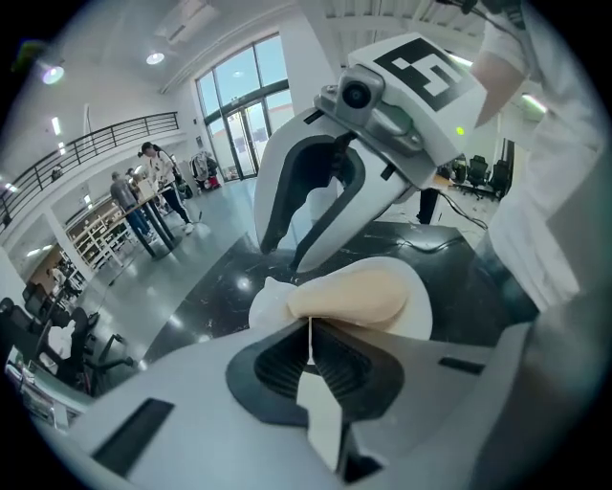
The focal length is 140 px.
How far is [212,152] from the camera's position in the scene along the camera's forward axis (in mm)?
4018

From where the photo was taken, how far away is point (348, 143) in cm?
10.3

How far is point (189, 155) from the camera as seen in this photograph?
363.8 centimetres

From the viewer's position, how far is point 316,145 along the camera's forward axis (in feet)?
0.346

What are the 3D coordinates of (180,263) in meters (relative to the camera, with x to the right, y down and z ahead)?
(-1.678, 0.240, 1.508)

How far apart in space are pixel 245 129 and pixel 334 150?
17.332 ft

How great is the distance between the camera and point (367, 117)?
0.292 ft

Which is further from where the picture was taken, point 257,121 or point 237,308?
point 257,121

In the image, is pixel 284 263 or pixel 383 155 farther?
pixel 284 263

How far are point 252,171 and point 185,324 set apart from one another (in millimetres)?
5354

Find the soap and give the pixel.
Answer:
(354, 293)

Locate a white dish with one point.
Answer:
(272, 304)

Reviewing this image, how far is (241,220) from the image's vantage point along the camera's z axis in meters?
2.215

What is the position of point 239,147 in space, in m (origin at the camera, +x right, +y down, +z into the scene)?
(-2.286, -3.245, 3.967)

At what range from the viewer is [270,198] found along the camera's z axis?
109 mm

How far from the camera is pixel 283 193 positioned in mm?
108

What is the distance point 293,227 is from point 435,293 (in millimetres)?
297

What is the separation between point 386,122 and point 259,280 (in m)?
0.247

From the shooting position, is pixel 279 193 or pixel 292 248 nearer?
pixel 279 193
